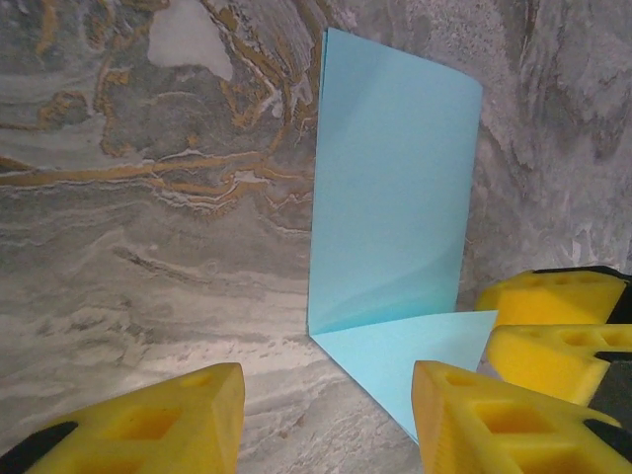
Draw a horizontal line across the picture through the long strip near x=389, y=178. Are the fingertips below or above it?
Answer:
below
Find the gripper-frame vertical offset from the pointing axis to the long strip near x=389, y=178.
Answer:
up: 27 millimeters
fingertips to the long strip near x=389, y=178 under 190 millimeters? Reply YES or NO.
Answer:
YES
